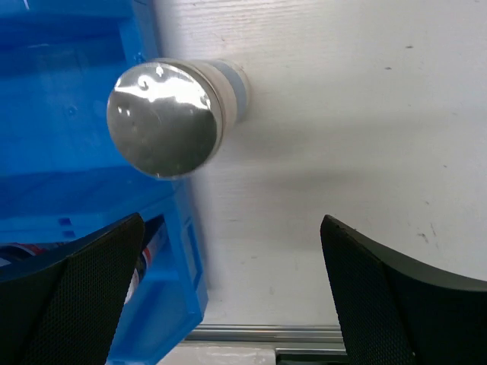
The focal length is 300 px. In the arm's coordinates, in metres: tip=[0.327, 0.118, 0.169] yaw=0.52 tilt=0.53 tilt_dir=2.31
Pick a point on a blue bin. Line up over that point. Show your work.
Blue bin: at (68, 184)
Where the gripper would land: (258, 146)
Gap right in the image ≈ -0.183 m
Gap up in the image ≈ -0.036 m
Image right, in the arm's axes = (cos(yaw), sin(yaw)) = (cos(0.52), sin(0.52)) = (0.868, 0.497)
Image up, in the arm's axes = (-sin(yaw), cos(yaw)) = (-0.497, 0.868)
Move = gap right · image right + gap up · image up = -0.183 · (0.868, 0.497) + (-0.036) · (-0.497, 0.868) = (-0.141, -0.122) m
New position = tip + move = (0.327, 0.118) + (-0.141, -0.122) = (0.186, -0.004) m
Distance to move = √((-0.141)² + (-0.122)²) = 0.186 m
Already lined up (within 0.02 m)? 0.186 ≥ 0.02, so no
